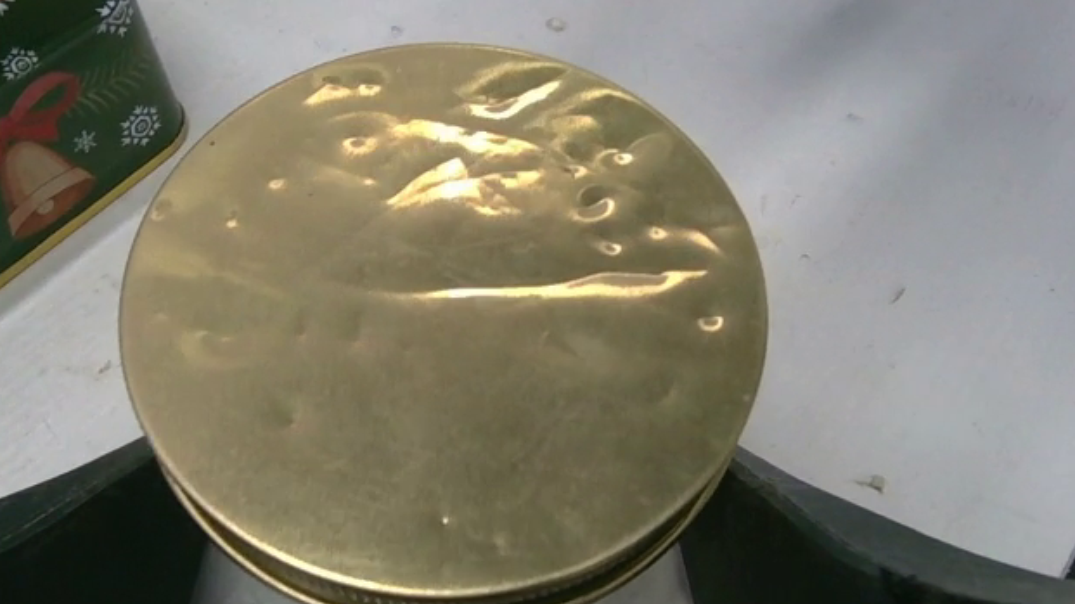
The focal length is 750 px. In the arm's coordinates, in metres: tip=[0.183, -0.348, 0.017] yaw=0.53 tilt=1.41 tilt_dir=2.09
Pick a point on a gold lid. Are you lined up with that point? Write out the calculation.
Gold lid: at (444, 312)
Spot straight below the gripper: (442, 433)
Error right in the picture ≈ -0.001 m
Error up in the picture ≈ -0.010 m (measured in the arm's xy plane; from this camera angle, the point appears above the landing spot)
Picture right, in the arm's axes = (cos(yaw), sin(yaw)) = (cos(0.53), sin(0.53)) = (0.863, 0.506)
Picture up, in the arm's axes = (-sin(yaw), cos(yaw)) = (-0.506, 0.863)
Move = error right · picture right + error up · picture up = -0.001 · (0.863, 0.506) + (-0.010) · (-0.506, 0.863) = (0.004, -0.009) m
Target = tip + move = (0.183, -0.348) + (0.004, -0.009) = (0.187, -0.357) m
Distance to move = √(0.004² + (-0.009)²) = 0.010 m
Lined up (within 0.02 m)? 0.010 < 0.02, so yes
